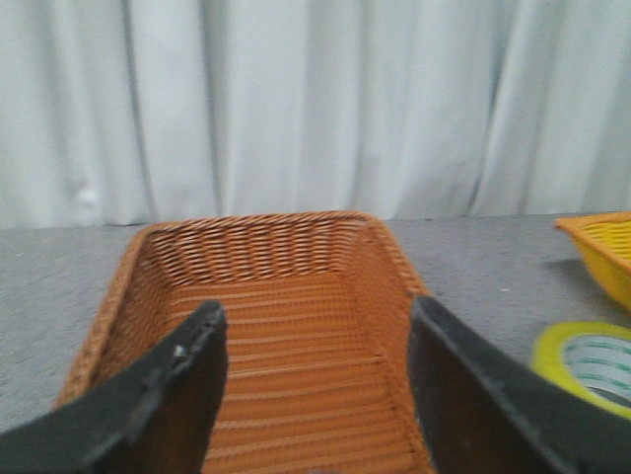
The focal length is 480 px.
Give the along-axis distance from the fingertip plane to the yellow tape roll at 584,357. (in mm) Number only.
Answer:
218
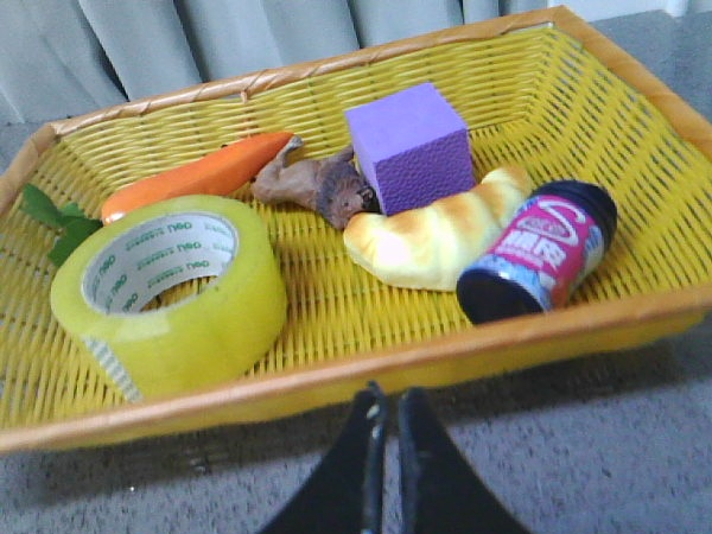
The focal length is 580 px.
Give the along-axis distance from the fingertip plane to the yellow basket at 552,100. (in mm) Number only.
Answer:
326
